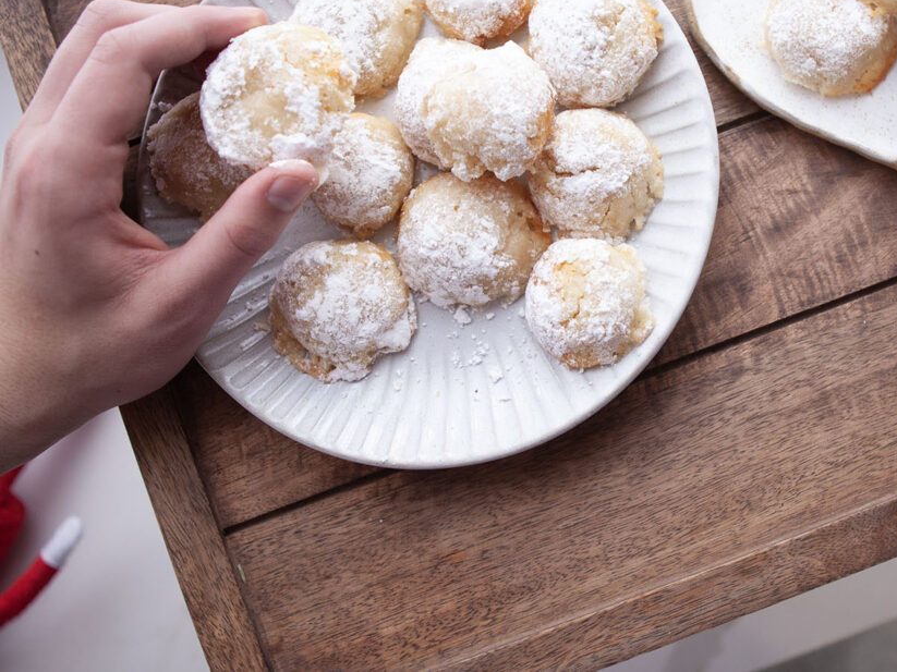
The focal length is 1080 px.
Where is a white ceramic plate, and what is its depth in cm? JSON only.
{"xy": [497, 344], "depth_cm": 41.2}
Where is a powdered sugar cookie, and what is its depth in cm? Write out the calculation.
Pixel: (277, 96)
Edge pixels: (206, 138), (341, 57)
Span in the image = sqrt((341 - 206)**2 + (138 - 57)**2) = 157 px
True span ~ 5.3 cm
Distance from the camera = focal length * true span / span in the image = 1080 * 5.3 / 157 = 36.5 cm
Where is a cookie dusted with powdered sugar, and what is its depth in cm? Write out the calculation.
Pixel: (474, 107)
Edge pixels: (400, 82), (549, 133)
Span in the image = sqrt((549 - 400)**2 + (133 - 82)**2) = 157 px
True span ~ 5.6 cm
Distance from the camera = focal length * true span / span in the image = 1080 * 5.6 / 157 = 38.5 cm
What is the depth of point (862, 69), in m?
0.419
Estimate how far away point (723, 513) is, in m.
0.423
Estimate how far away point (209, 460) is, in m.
0.425
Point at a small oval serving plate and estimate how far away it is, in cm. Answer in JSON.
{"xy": [845, 117], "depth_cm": 42.8}
